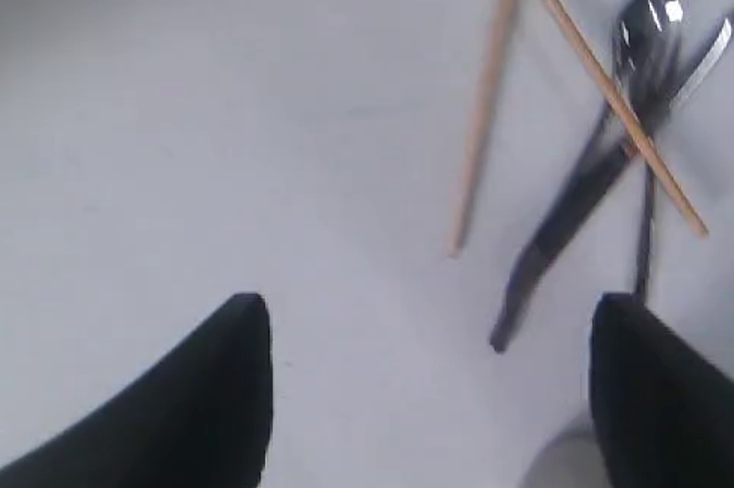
Hit the knife seen at 561,226 from its right side, as seen in the image: would it move toward the picture's middle?
Answer:
Yes
If the image centre were the origin and the x-axis pointed right, would the spoons seen at 644,20's x value be negative or positive?
Answer:
Positive
Taking the top-left corner as the origin, which would have the maximum y pixel coordinate, the spoons seen at 644,20 or the knife seen at 561,226?
Answer:
The knife
Which side edge, right or left, would the spoons seen at 644,20 leave the frame through if it took the longest horizontal path out?
Answer:
Left
Measuring in pixels up from the bottom edge of the photo, is the knife seen at 561,226 at a lesser height than the spoons seen at 644,20?
Answer:
Yes
